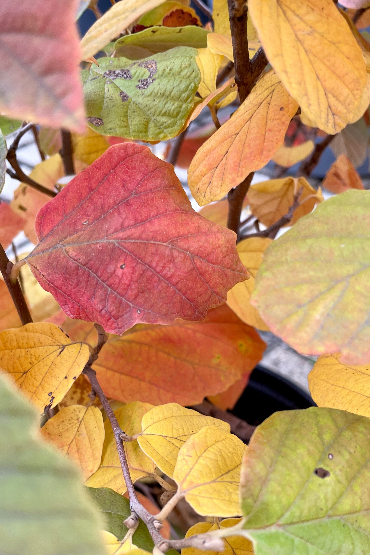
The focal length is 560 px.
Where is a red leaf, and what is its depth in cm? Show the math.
Position in the image: (132, 246)
Edges: (39, 212), (242, 281)
Span in pixels = √((242 - 39)² + (281 - 212)²) = 214 px
True span ≈ 7.8 cm
Depth = focal length · true span / span in pixels = 560 · 7.8 / 214 = 20.4 cm
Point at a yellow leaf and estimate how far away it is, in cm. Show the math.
Position in the image: (242, 141)
Edges: (196, 199), (284, 89)
Span in pixels = √((284 - 196)² + (199 - 89)²) = 141 px
True span ≈ 5.1 cm
Depth = focal length · true span / span in pixels = 560 · 5.1 / 141 = 20.3 cm
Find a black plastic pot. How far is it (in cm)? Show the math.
Position in the image: (269, 397)
Edges: (231, 411), (307, 393)
Span in pixels = √((307 - 231)² + (411 - 393)²) = 78 px
True span ≈ 6.3 cm
Depth = focal length · true span / span in pixels = 560 · 6.3 / 78 = 45.2 cm
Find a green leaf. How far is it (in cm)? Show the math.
Position in the image: (142, 94)
Edges: (86, 111), (199, 79)
Span in pixels = √((199 - 86)² + (111 - 79)²) = 117 px
True span ≈ 4.7 cm
Depth = focal length · true span / span in pixels = 560 · 4.7 / 117 = 22.5 cm
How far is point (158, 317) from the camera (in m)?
0.20
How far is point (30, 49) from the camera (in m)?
0.14
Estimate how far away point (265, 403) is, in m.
0.45
